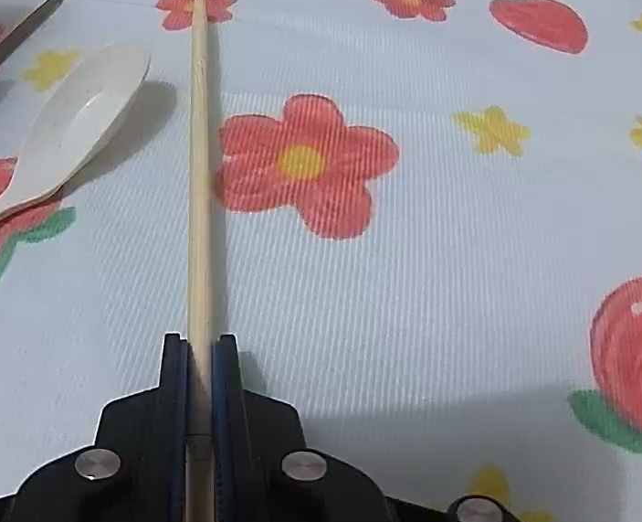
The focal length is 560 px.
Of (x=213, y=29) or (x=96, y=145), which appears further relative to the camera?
(x=213, y=29)

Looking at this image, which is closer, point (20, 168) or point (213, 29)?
point (20, 168)

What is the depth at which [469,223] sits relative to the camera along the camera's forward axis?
15.9cm

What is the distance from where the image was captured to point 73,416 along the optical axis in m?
0.120

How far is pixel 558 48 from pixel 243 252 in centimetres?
16.4

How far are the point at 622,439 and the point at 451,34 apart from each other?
0.532ft

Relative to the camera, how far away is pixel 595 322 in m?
0.144

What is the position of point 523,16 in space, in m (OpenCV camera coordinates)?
(0.096, -0.105, 0.225)

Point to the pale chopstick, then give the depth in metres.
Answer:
(200, 167), 0.159 metres

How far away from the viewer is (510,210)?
163mm

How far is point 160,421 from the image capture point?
87mm

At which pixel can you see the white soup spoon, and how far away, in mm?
[20,186], 152 mm

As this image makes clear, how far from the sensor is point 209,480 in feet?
0.374

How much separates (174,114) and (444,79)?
9.7cm

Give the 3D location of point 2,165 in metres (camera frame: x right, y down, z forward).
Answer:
(-0.104, -0.031, 0.161)

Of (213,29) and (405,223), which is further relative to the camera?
(213,29)

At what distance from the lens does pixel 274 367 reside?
13.2 centimetres

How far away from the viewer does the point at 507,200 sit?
0.165 m

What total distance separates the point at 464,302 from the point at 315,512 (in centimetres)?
8.6
